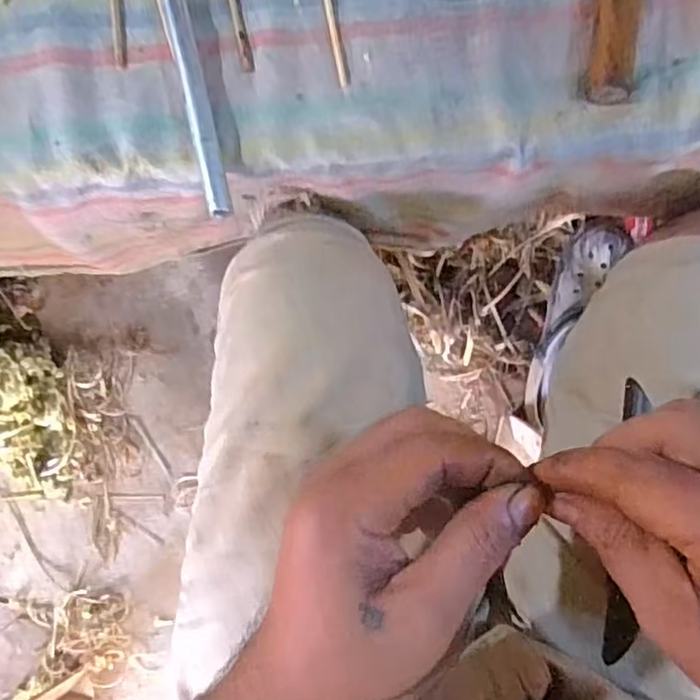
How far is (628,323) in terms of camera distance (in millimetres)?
376

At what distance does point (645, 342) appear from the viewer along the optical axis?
1.200 ft

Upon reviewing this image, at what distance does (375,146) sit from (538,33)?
97mm

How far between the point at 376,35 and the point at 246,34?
0.211ft

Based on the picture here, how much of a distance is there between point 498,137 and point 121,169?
191 mm

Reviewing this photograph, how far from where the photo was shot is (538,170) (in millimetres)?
352

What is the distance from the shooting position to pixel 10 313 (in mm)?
866

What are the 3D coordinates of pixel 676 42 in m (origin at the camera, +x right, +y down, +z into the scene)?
(0.166, -0.148, 0.343)

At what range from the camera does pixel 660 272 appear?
36.4 cm

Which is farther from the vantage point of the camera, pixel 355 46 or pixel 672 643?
pixel 355 46

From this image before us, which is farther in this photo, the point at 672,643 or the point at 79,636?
the point at 79,636

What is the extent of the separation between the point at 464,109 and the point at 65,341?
69.5cm

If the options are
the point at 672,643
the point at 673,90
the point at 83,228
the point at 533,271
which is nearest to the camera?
the point at 672,643

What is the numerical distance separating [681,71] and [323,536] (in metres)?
0.302

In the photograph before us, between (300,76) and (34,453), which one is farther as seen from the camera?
(34,453)

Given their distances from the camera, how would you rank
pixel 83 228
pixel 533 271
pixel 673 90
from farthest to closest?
pixel 533 271
pixel 83 228
pixel 673 90

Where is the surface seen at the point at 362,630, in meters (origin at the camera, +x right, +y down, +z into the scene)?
(0.004, 0.093, 0.192)

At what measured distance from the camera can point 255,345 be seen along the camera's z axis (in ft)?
1.209

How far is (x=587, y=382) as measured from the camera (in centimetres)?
39.7

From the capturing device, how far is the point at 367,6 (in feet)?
1.156

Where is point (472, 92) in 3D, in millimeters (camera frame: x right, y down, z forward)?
(64, -123, 345)

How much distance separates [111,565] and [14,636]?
0.176 meters

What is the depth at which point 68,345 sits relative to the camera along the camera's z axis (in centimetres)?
87.6
